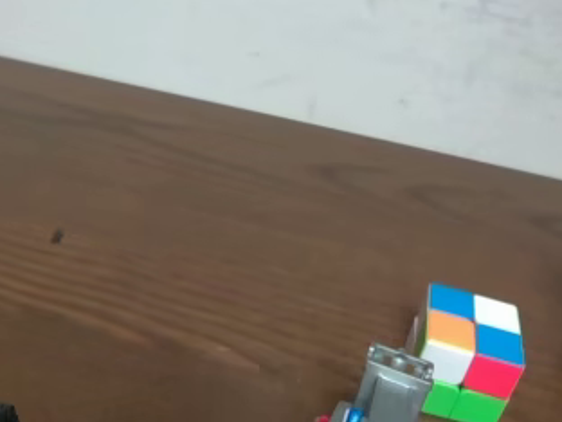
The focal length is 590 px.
1. At what distance from the camera does the spot at (154, 31) appear?
a. 82 in
b. 152 in
c. 44 in
d. 24 in
d.
2. At what distance from the camera does the spot at (494, 51) appear?
a. 4 in
b. 22 in
c. 7 in
d. 12 in
b.
3. At what distance from the camera does the spot at (485, 22) appear?
a. 10 in
b. 21 in
b.
4. At what distance from the camera does the spot at (27, 341) appear?
a. 12 in
b. 18 in
a.
5. At what distance from the camera does the spot at (63, 202) appear?
a. 9 in
b. 17 in
c. 5 in
d. 30 in
b.
6. At what distance from the camera does the spot at (494, 38) appear?
a. 73 in
b. 21 in
c. 134 in
d. 39 in
b.
7. Check whether the distance from the camera to the spot at (517, 240) is below 10 in.
a. Yes
b. No
b.
